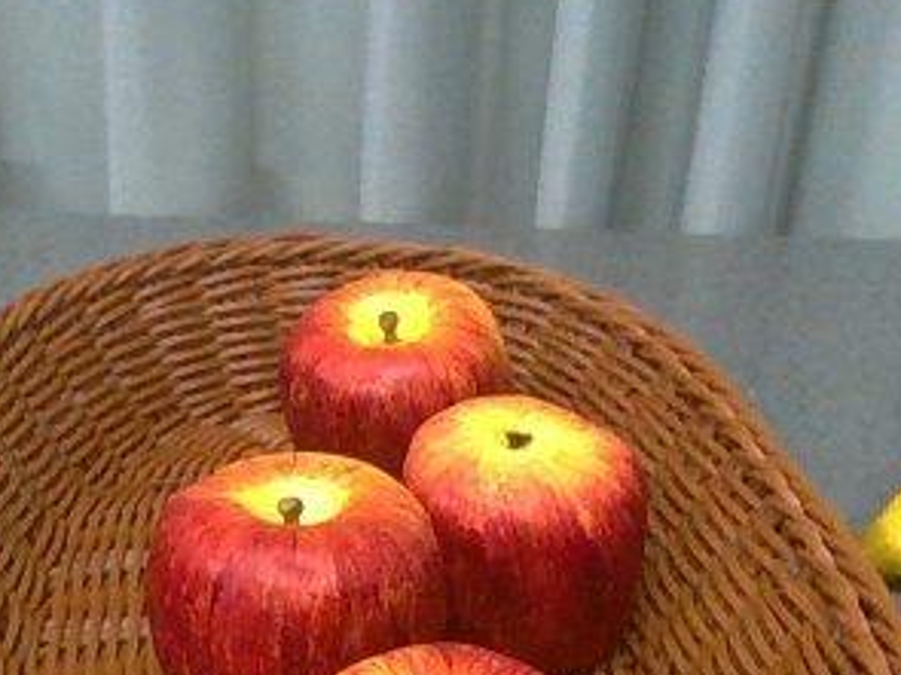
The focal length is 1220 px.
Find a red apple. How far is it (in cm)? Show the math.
Position in the image: (398, 343)
Edges: (295, 436), (474, 294)
Size in the image = sqrt((474 - 295)^2 + (436 - 294)^2) = 228 px
True size ≈ 6.9 cm
Distance from the camera = focal length * true size / size in the image = 1220 * 6.9 / 228 = 36.9 cm
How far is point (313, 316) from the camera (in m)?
0.368
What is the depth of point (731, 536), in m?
0.316
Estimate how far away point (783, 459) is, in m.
0.318
